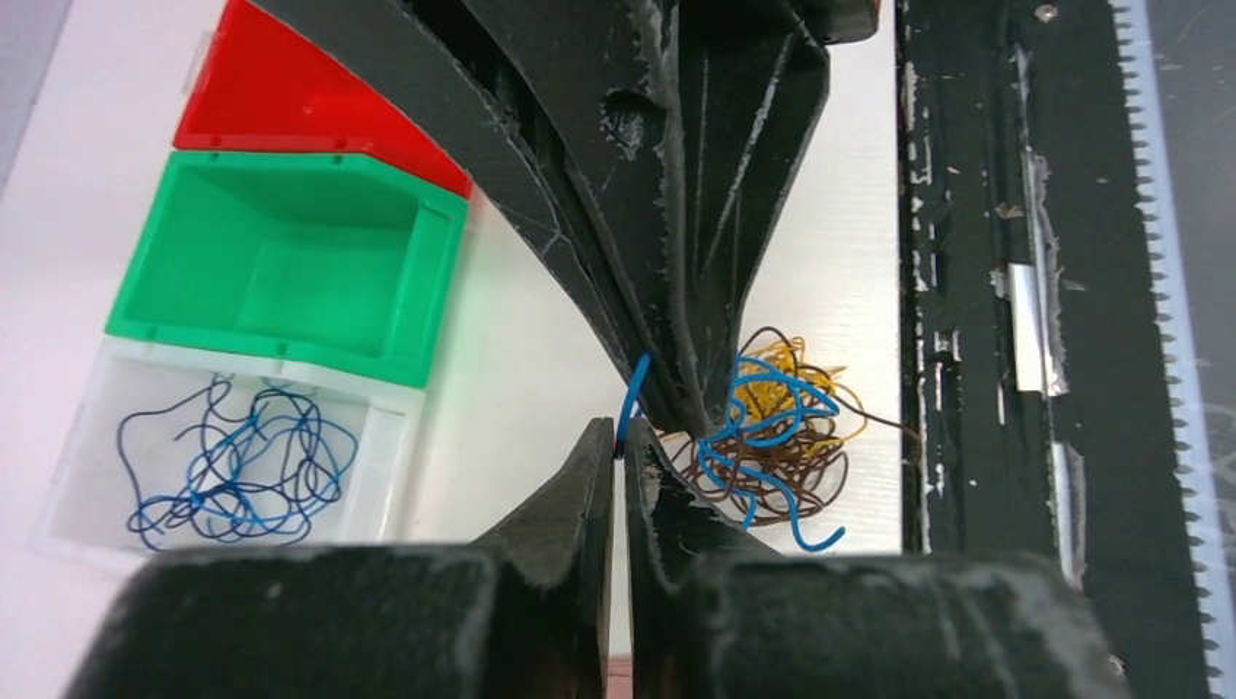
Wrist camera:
how long the green plastic bin @ (293, 262) in real life
Reply in plain English. Around 18.4 cm, longest side.
Need depth of the green plastic bin @ (293, 262) from the camera. Reply in plain English. Roughly 43.7 cm from the viewpoint.
